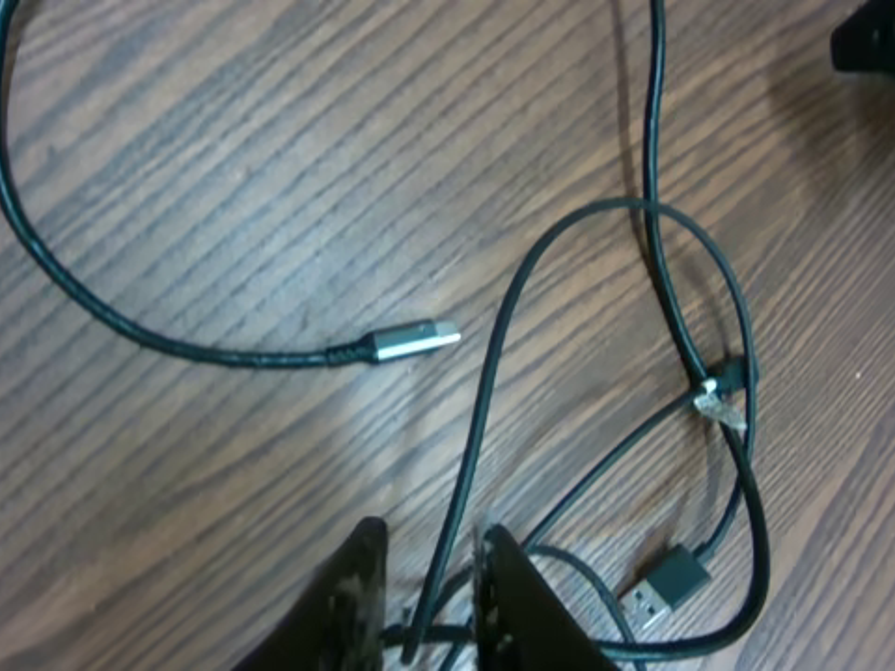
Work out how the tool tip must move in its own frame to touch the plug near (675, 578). 8.2 centimetres right, 9.5 centimetres down, 8.0 centimetres forward
